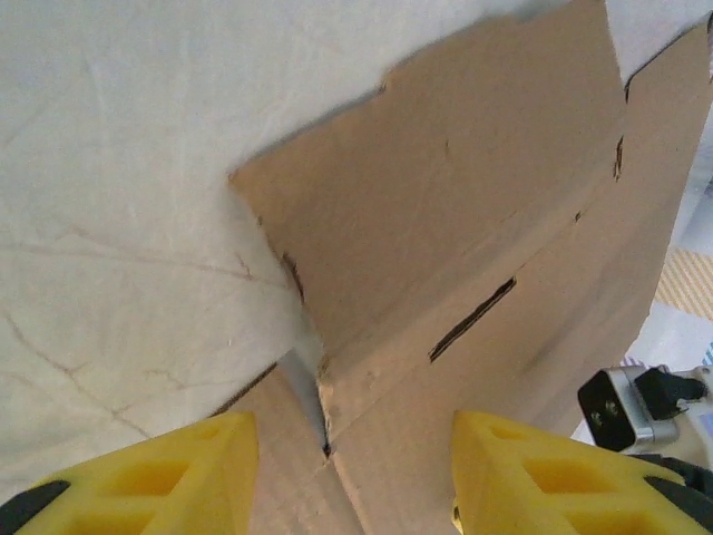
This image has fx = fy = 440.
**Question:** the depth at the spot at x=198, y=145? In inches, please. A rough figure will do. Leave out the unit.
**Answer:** 3

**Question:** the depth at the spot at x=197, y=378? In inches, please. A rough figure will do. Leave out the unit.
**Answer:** 4

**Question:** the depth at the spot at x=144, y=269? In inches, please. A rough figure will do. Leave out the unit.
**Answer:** 3

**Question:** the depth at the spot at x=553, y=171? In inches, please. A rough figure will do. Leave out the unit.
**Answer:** 8

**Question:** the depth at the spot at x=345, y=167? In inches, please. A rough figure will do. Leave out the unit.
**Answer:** 4

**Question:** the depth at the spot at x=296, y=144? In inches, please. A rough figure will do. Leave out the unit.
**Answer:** 4

